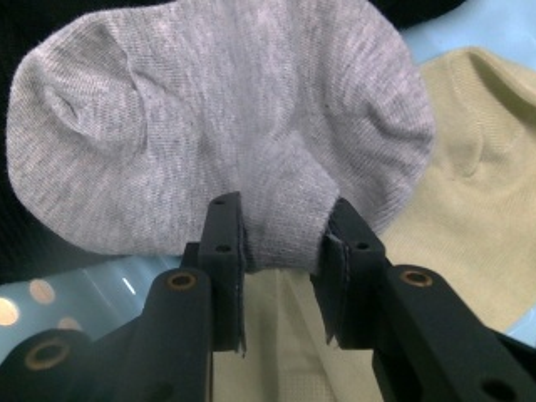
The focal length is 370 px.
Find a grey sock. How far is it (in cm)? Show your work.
Location: (188, 101)
Endpoints: (7, 135), (431, 135)
Apparent size = 431 - 7 = 424 px
Actual size ~ 11.6 cm
Depth = focal length * actual size / apparent size = 370 * 11.6 / 424 = 10.1 cm
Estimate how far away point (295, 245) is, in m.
0.085
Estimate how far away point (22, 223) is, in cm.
10.7
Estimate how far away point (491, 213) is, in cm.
11.3
